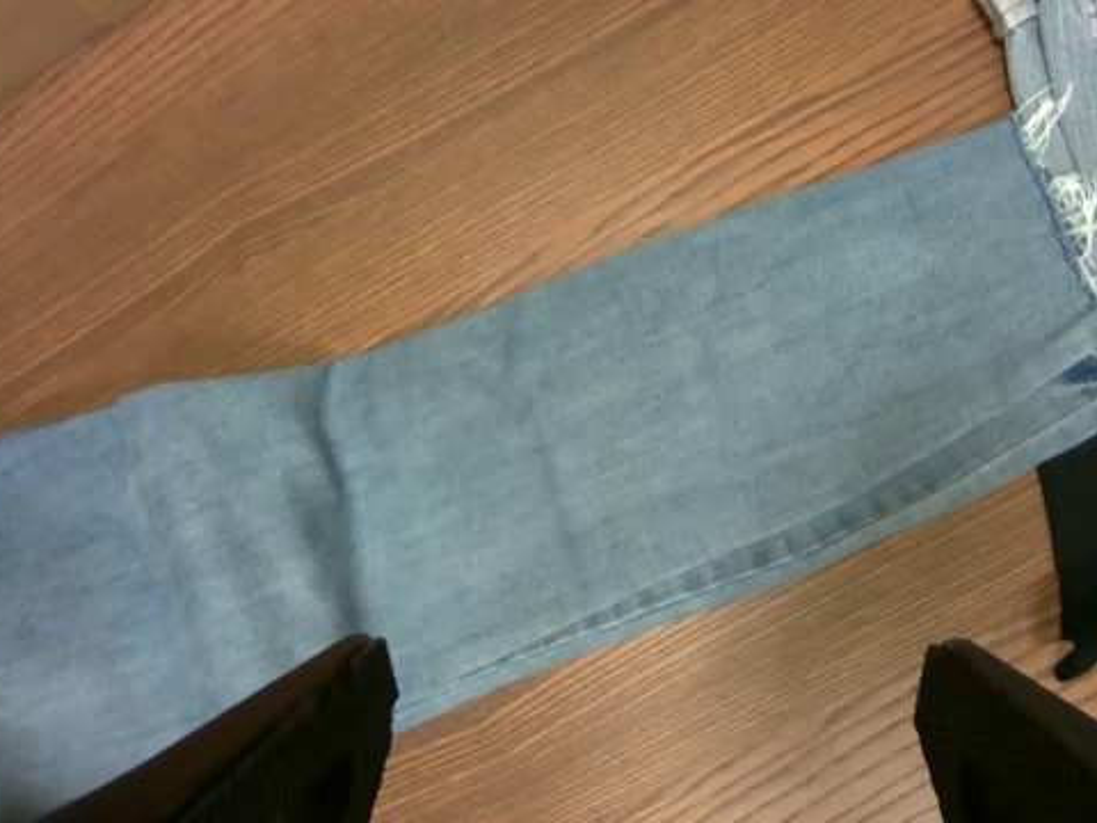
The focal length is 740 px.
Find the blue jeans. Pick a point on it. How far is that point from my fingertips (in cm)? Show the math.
Where the fingertips would meet: pixel (652, 681), depth ≈ 9.5 cm
Blue jeans: pixel (490, 492), depth ≈ 40.1 cm
Forward = object depth − fingertip depth = 40.1 − 9.5 = 30.6 cm
Right of the fingertips ≈ -8.8 cm
Down from the fingertips ≈ 1.1 cm
Distance = √(forward² + right² + down²) = √(30.6² + (-8.8)² + 1.1²) = 31.9 cm
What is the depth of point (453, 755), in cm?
39.8
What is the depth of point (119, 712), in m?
0.426
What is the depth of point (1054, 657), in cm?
35.9
